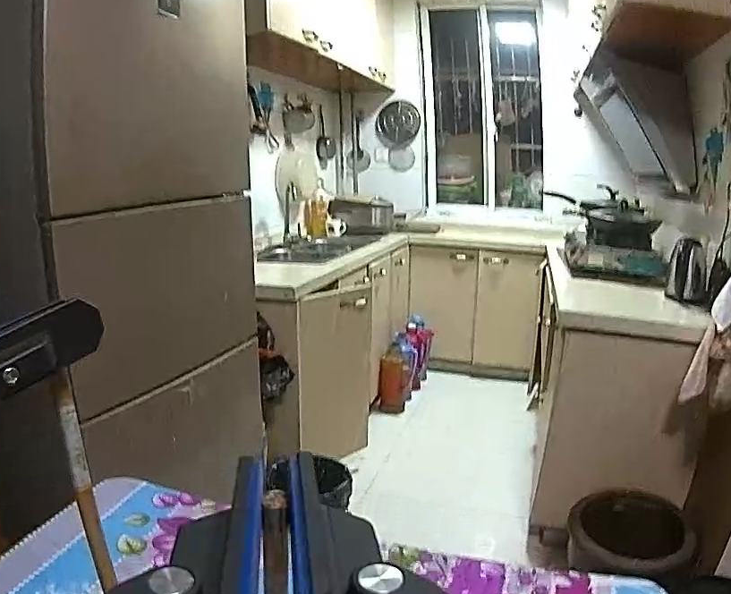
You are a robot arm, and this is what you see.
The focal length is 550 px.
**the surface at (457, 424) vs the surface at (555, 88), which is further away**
The surface at (555, 88)

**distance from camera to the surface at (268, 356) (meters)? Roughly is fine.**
1.8 meters

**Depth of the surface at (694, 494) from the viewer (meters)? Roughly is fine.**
1.4 meters

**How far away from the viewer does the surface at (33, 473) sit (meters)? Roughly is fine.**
0.9 meters

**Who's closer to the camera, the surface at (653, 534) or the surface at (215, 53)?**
The surface at (215, 53)

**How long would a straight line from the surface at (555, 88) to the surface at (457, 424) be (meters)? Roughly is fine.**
2.1 meters

